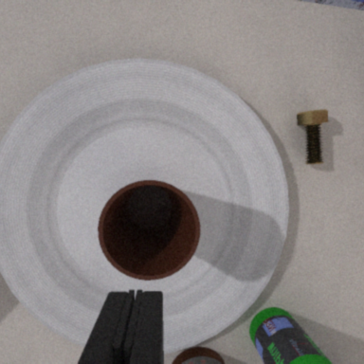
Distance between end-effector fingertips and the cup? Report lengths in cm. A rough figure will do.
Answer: 18 cm.
